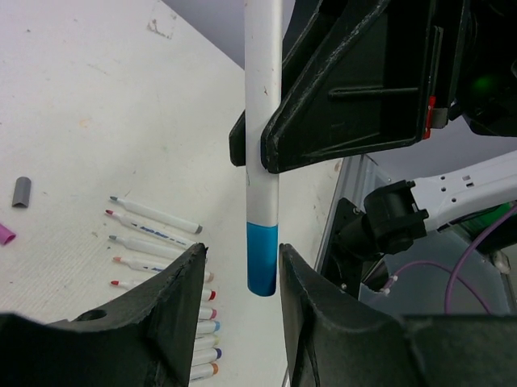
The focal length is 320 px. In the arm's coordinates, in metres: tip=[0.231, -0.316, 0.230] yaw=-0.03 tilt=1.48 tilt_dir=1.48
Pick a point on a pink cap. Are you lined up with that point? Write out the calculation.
Pink cap: at (8, 235)
Spot straight below the gripper: (137, 336)
Error right in the image ~ -0.132 m
Error up in the image ~ 0.070 m
Image right, in the arm's axes = (cos(yaw), sin(yaw)) = (cos(-0.03), sin(-0.03)) = (1.000, -0.030)
Image up, in the arm's axes = (-sin(yaw), cos(yaw)) = (0.030, 1.000)
Move = error right * image right + error up * image up = -0.132 * (1.000, -0.030) + 0.070 * (0.030, 1.000) = (-0.130, 0.074) m
Target = tip + move = (0.231, -0.316) + (-0.130, 0.074) = (0.101, -0.242) m
Length of the move = sqrt((-0.130)**2 + 0.074**2) = 0.150 m
Lined up (within 0.02 m)? 0.150 >= 0.02, so no
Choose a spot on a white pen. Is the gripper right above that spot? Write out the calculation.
White pen: at (142, 210)
Spot straight below the gripper: (137, 336)
Error right in the image ~ -0.024 m
Error up in the image ~ 0.137 m
Image right, in the arm's axes = (cos(yaw), sin(yaw)) = (cos(-0.03), sin(-0.03)) = (1.000, -0.030)
Image up, in the arm's axes = (-sin(yaw), cos(yaw)) = (0.030, 1.000)
Move = error right * image right + error up * image up = -0.024 * (1.000, -0.030) + 0.137 * (0.030, 1.000) = (-0.020, 0.138) m
Target = tip + move = (0.231, -0.316) + (-0.020, 0.138) = (0.211, -0.178) m
Length of the move = sqrt((-0.020)**2 + 0.138**2) = 0.139 m
Lined up (within 0.02 m)? 0.139 >= 0.02, so no
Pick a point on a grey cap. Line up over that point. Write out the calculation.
Grey cap: at (22, 189)
Spot straight below the gripper: (137, 336)
Error right in the image ~ -0.141 m
Error up in the image ~ 0.120 m
Image right, in the arm's axes = (cos(yaw), sin(yaw)) = (cos(-0.03), sin(-0.03)) = (1.000, -0.030)
Image up, in the arm's axes = (-sin(yaw), cos(yaw)) = (0.030, 1.000)
Move = error right * image right + error up * image up = -0.141 * (1.000, -0.030) + 0.120 * (0.030, 1.000) = (-0.137, 0.124) m
Target = tip + move = (0.231, -0.316) + (-0.137, 0.124) = (0.094, -0.192) m
Length of the move = sqrt((-0.137)**2 + 0.124**2) = 0.185 m
Lined up before the move (within 0.02 m)? 0.185 >= 0.02, so no
